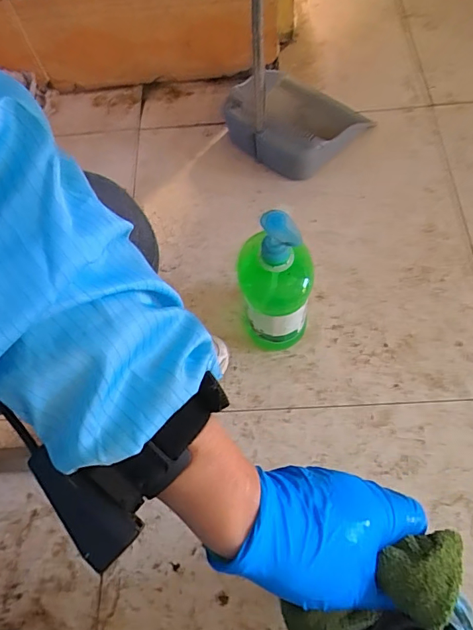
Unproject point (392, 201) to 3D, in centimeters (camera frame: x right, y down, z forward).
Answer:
(30.3, -22.1, 87.5)

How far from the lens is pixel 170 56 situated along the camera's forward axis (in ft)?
3.46

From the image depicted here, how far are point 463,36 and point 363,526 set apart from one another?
1.22 meters

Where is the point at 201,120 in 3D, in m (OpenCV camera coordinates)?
(-0.077, -0.424, 0.979)

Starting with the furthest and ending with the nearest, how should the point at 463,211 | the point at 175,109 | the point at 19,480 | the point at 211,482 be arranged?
the point at 175,109 → the point at 463,211 → the point at 19,480 → the point at 211,482

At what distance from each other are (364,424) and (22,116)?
621 mm

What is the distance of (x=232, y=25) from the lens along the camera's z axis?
3.179 ft

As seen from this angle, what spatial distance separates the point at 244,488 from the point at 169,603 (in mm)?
481

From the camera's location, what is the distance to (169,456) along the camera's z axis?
21.4 centimetres

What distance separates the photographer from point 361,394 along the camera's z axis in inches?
27.53

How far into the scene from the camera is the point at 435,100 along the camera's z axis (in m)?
1.01

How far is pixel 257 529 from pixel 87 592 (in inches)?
20.56

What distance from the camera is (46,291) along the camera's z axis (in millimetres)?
179

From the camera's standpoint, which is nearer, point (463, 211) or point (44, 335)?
point (44, 335)

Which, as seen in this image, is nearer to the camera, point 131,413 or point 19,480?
point 131,413

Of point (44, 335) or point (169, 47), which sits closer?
point (44, 335)

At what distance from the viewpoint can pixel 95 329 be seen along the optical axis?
0.651ft

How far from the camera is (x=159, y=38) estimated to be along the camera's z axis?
100.8 centimetres

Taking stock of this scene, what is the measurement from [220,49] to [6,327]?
104.9 cm

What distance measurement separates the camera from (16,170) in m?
0.18

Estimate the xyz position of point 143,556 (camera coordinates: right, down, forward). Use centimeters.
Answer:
(-12.8, 33.4, 62.1)

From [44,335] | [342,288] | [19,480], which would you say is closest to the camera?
[44,335]

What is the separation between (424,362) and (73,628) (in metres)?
0.63
